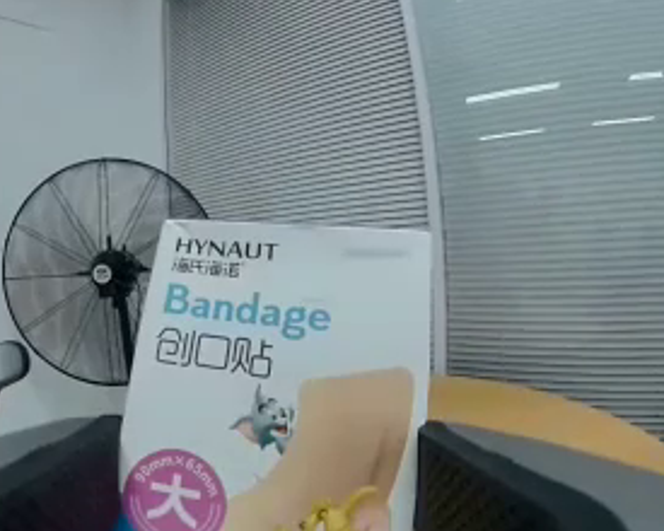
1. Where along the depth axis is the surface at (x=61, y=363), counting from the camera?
About 40 inches
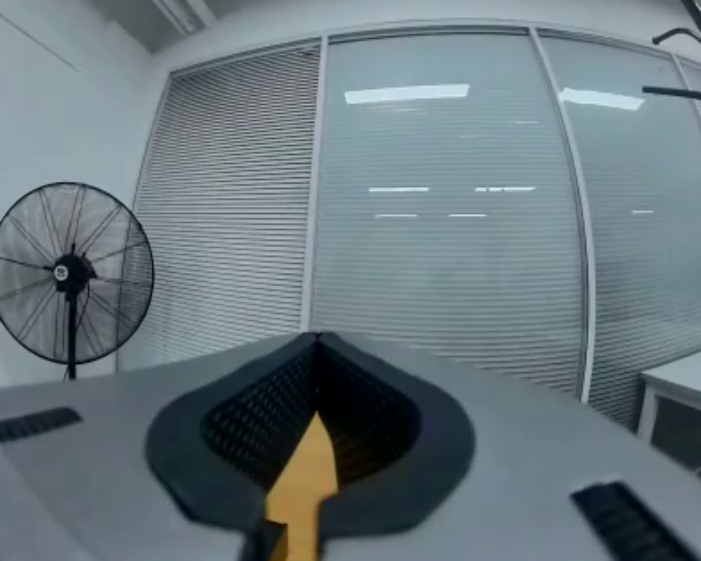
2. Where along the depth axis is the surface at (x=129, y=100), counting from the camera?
About 44 inches
